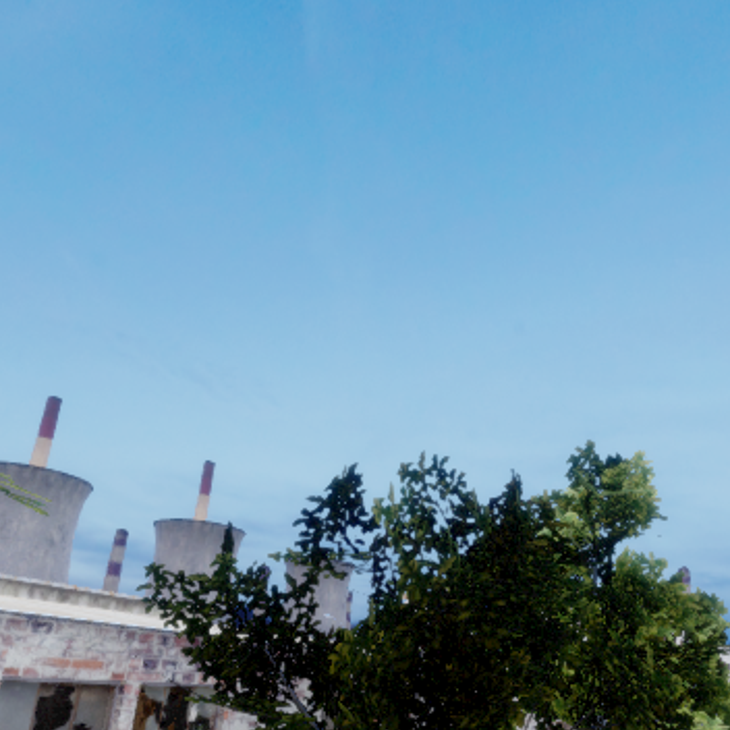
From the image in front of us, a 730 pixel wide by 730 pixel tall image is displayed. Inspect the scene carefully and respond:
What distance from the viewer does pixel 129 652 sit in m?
9.47

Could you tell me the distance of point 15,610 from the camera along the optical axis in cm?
846

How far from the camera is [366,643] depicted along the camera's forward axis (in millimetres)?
5070

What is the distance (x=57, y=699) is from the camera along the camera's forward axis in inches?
813

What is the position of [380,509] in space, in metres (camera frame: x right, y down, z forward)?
(0.21, 1.71, 7.35)

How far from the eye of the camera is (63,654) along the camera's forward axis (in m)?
8.74

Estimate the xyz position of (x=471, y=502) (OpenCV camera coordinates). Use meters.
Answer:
(1.30, 1.73, 7.64)

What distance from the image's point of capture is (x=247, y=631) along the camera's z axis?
23.3 feet

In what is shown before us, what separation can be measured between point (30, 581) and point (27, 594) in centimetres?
70

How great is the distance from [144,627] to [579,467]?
10267 millimetres

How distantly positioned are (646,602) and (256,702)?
338 inches

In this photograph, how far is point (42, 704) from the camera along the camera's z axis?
20.3m

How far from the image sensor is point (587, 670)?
21.5ft

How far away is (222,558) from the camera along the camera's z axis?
761 centimetres

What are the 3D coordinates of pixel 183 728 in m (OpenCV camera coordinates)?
(-5.63, 11.64, 20.13)

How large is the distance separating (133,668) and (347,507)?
14.0 feet

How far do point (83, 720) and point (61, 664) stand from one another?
15.5 metres
